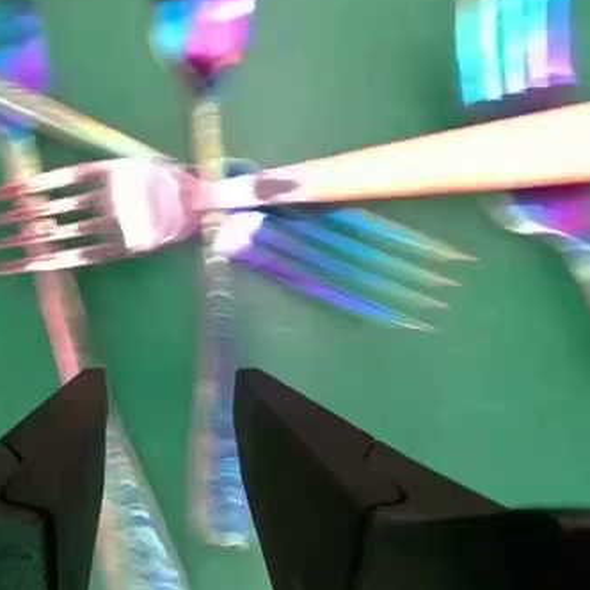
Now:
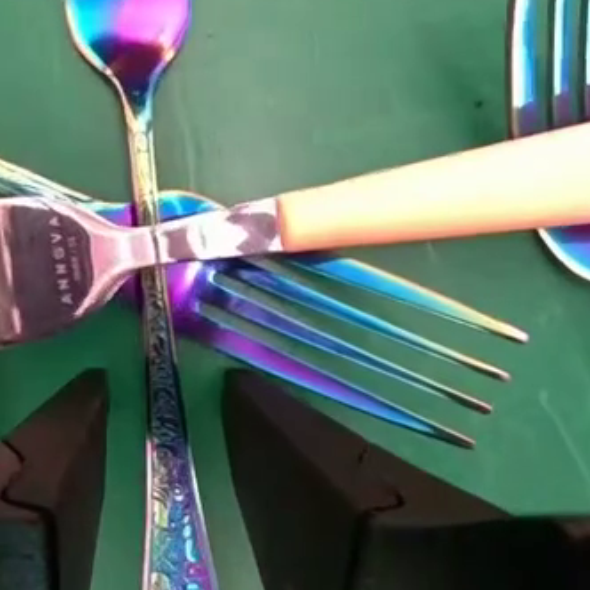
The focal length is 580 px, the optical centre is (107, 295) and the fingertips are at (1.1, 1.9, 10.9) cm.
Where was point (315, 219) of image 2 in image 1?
[333, 179]
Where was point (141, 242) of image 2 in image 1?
[211, 193]
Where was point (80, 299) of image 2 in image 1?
[166, 231]
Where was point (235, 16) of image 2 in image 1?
[278, 31]
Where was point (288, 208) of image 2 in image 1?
[314, 171]
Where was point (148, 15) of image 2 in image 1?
[218, 25]
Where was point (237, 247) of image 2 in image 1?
[277, 198]
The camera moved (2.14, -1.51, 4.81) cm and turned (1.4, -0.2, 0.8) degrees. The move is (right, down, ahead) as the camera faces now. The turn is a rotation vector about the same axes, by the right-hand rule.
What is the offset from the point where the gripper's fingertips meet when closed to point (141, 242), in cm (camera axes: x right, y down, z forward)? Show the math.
Same point in image 1: (211, 193)
Lens distortion: small
With the camera's turn undone = (211, 193) rotated by (-1.4, 0.2, -0.8) degrees = (211, 206)
Disparity in x = 211 - 141 = 70 px
Pixels from centre = 211 - 107 = 104 px
Depth = (focal length * move right - pixels from centre * move ahead) / disparity = (580 * 2.14 - 104 * 4.81) / 70 = (1241.2 - 500.24) / 70 = 740.96 / 70 = 10.6 cm
Right of the camera = (x - centre x) * depth / focal length = (141 - 107) * 10.6 / 580 = 0.6 cm
Down from the camera = (y - centre y) * depth / focal length = (242 - 295) * 10.6 / 580 = -1.0 cm
From the fingertips = (right, down, depth) - fingertips = (0.6, -1.0, 10.6) - (1.1, 1.9, 10.9) = (-0.5, -2.9, -0.3) cm
Between the fingers? no
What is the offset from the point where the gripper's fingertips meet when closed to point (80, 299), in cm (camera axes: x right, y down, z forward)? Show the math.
Same point in image 1: (166, 231)
Lens distortion: small
With the camera's turn undone = (166, 231) rotated by (-1.4, 0.2, -0.8) degrees = (167, 244)
Disparity in x = 167 - 80 = 87 px
Pixels from centre = 167 - 107 = 60 px
Depth = (focal length * move right - pixels from centre * move ahead) / disparity = (580 * 2.14 - 60 * 4.81) / 87 = (1241.2 - 288.6) / 87 = 952.6 / 87 = 10.9 cm
Right of the camera = (x - centre x) * depth / focal length = (80 - 107) * 10.9 / 580 = -0.5 cm
Down from the camera = (y - centre y) * depth / focal length = (299 - 295) * 10.9 / 580 = 0.1 cm
From the fingertips = (right, down, depth) - fingertips = (-0.5, 0.1, 10.9) - (1.1, 1.9, 10.9) = (-1.6, -1.8, 0.0) cm
Between the fingers? maybe
